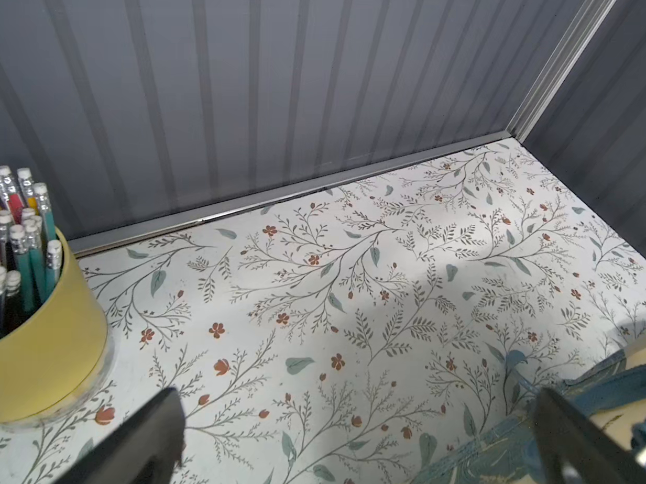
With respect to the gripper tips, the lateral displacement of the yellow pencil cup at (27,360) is 0.221 m left.
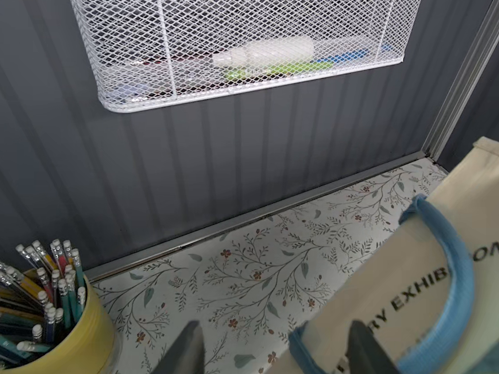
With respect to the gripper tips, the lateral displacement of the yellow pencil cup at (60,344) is 0.226 m left.
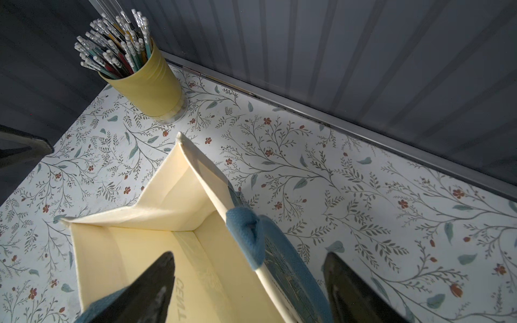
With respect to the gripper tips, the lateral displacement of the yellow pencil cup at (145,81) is 0.195 m left.
